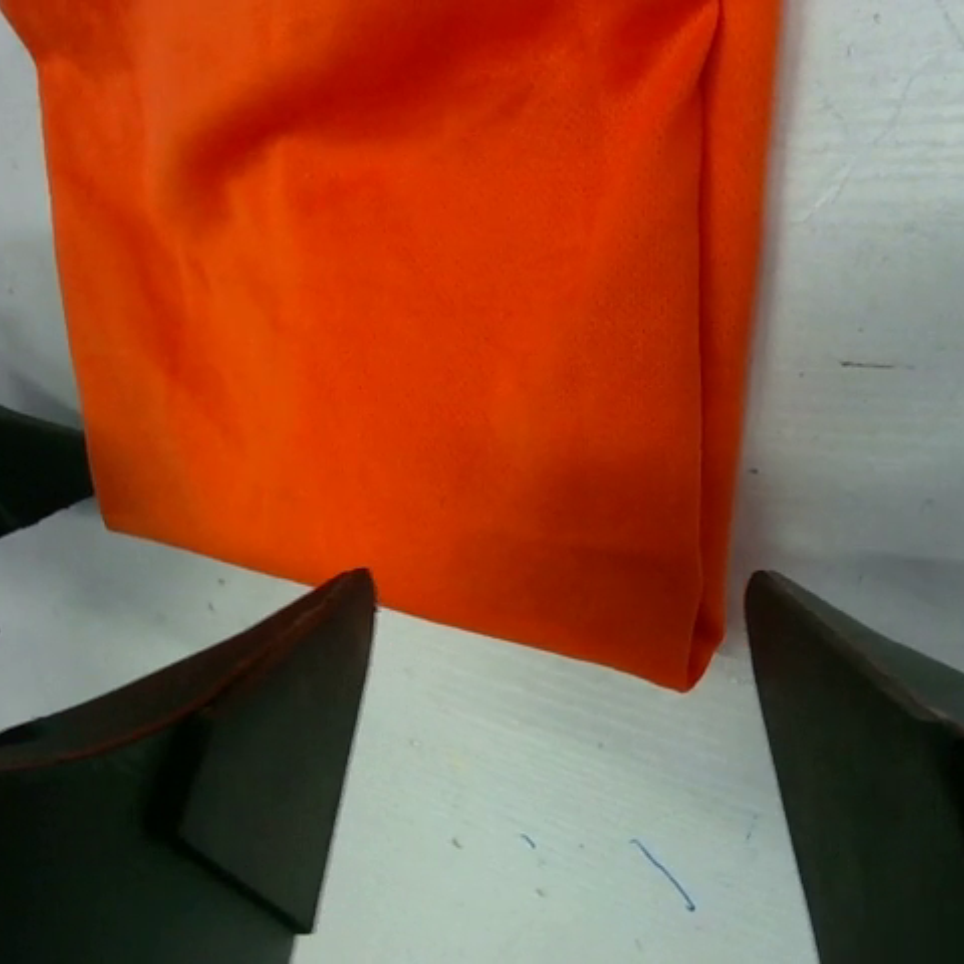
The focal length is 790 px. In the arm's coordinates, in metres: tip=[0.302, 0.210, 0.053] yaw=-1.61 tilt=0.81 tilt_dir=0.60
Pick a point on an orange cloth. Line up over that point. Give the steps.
Orange cloth: at (410, 262)
Where the gripper would land: (644, 540)
Gap right in the picture ~ -0.062 m
Gap up in the picture ~ 0.061 m
Picture right, in the arm's axes = (cos(yaw), sin(yaw)) = (cos(-1.61), sin(-1.61)) = (-0.039, -0.999)
Picture up, in the arm's axes = (-sin(yaw), cos(yaw)) = (0.999, -0.039)
Move = gap right * picture right + gap up * picture up = -0.062 * (-0.039, -0.999) + 0.061 * (0.999, -0.039) = (0.063, 0.060) m
New position = tip + move = (0.302, 0.210) + (0.063, 0.060) = (0.365, 0.270) m
Length of the move = sqrt(0.063**2 + 0.060**2) = 0.087 m
Lined up before the move (within 0.02 m)? 0.087 >= 0.02, so no
